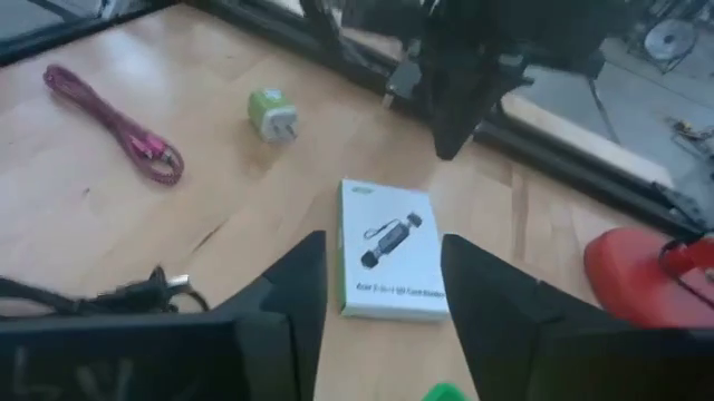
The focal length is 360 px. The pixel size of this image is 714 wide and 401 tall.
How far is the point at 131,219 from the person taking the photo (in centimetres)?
24.5

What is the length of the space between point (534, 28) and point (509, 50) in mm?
37

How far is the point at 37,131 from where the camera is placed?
26.8 centimetres

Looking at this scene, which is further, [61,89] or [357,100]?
[357,100]

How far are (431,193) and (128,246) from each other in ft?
0.86

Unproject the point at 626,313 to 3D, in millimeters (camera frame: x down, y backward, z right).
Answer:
(103, -320, 240)

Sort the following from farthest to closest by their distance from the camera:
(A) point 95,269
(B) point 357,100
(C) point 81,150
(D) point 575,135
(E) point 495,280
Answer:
(D) point 575,135, (B) point 357,100, (C) point 81,150, (A) point 95,269, (E) point 495,280

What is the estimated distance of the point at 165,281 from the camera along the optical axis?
22.6cm

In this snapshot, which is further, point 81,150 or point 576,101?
point 576,101

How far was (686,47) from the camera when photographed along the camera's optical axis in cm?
340.4

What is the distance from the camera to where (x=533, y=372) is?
62mm

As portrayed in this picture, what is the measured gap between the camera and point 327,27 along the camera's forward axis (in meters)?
0.44

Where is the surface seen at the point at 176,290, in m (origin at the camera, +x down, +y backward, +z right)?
(0.054, -0.210, -0.105)

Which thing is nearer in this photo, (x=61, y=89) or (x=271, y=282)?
(x=271, y=282)

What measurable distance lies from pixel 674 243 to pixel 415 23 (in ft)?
1.16

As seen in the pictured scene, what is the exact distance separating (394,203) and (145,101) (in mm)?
242

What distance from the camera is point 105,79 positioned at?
329 millimetres

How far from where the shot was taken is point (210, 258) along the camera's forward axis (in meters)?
0.24

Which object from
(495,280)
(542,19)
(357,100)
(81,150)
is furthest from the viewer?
(357,100)

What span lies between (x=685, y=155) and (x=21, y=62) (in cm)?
384.8

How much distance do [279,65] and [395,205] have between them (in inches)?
9.69

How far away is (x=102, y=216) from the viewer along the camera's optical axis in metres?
0.24

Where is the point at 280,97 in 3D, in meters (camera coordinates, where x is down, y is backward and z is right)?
(-0.094, -0.337, -0.072)
